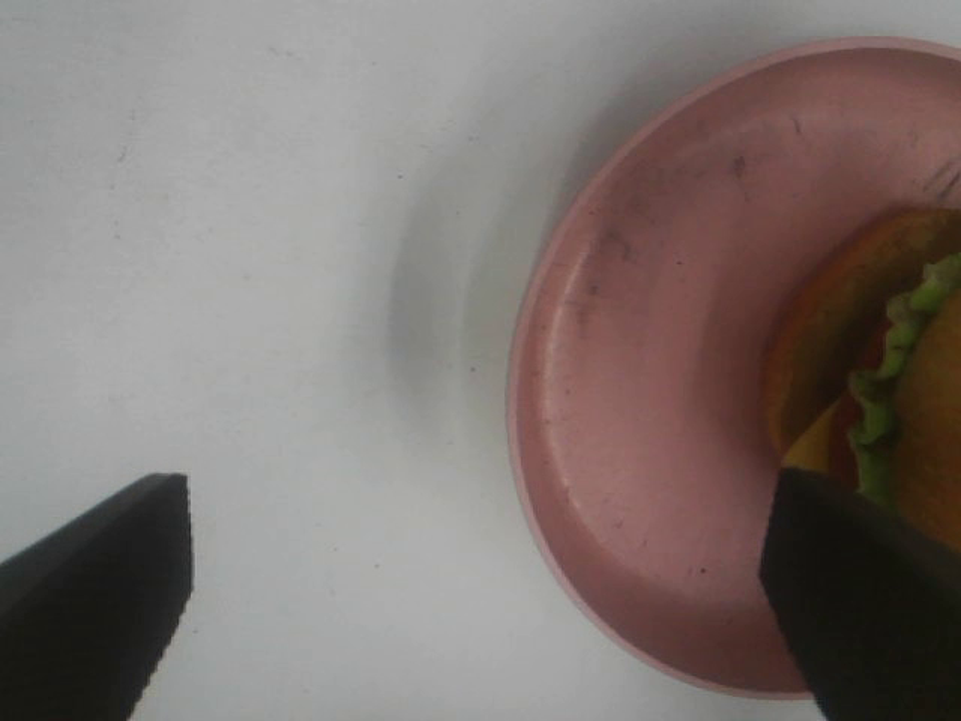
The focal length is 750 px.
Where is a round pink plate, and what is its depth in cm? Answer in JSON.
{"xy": [646, 407], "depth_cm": 25.2}
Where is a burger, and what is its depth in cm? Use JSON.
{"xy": [901, 377], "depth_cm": 18.8}
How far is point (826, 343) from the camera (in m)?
0.220
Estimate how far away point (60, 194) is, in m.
0.217
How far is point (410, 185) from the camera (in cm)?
23.2
